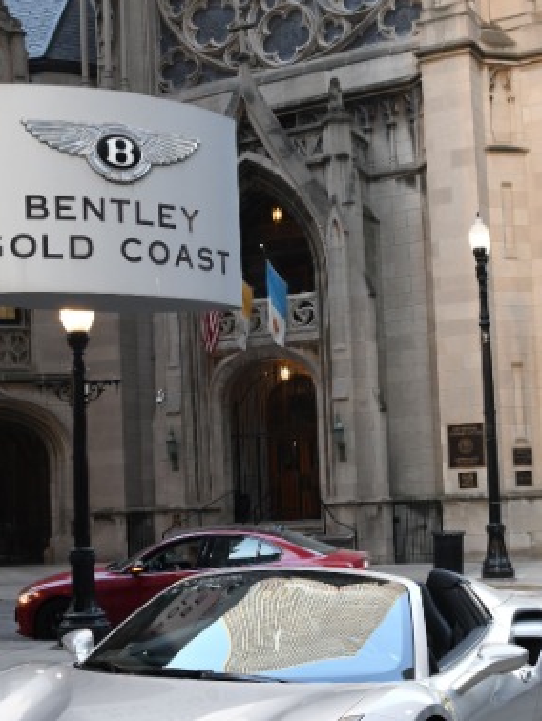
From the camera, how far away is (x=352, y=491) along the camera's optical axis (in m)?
26.7

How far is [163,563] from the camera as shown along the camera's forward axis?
44.9 ft

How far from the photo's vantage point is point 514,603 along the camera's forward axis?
6161 millimetres

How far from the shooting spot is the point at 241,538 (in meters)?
13.5

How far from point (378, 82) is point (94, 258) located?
2191 centimetres

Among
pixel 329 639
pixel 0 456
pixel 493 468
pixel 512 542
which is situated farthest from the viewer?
pixel 0 456

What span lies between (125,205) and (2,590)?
50.8ft

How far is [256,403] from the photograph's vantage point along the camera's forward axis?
31.2 meters

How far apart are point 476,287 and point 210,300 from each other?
678 inches

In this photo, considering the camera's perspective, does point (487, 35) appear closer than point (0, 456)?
Yes

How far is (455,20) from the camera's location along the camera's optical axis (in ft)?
89.0

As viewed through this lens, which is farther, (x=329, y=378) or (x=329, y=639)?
(x=329, y=378)

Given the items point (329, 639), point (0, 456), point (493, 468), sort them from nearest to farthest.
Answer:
point (329, 639) → point (493, 468) → point (0, 456)

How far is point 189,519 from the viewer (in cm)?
2930

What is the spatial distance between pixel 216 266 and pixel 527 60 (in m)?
19.8

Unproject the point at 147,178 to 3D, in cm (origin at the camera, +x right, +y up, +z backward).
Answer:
(-101, 148, -956)

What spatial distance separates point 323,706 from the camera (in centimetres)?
415

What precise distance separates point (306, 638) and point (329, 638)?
10 cm

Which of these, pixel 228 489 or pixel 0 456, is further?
pixel 0 456

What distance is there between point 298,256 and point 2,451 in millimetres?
10924

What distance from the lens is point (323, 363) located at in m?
28.2

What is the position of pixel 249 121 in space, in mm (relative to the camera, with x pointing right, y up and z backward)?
(-558, 6003, -29639)

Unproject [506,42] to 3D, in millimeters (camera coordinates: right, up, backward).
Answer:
(5464, 7352, -27629)
